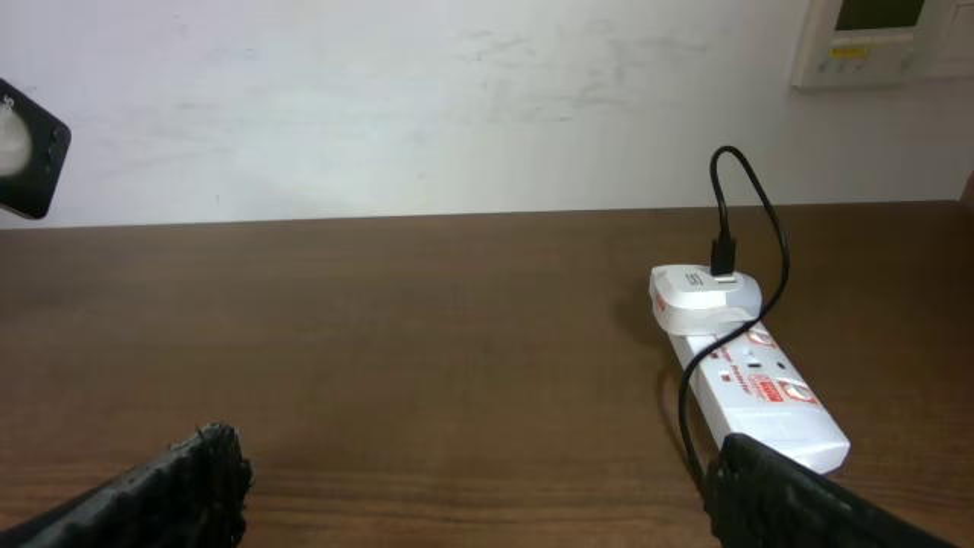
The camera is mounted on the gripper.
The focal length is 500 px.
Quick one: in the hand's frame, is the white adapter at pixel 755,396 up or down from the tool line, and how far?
down 12.0 centimeters
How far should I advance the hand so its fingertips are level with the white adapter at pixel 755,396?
around 16.8 centimeters
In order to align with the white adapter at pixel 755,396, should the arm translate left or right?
right
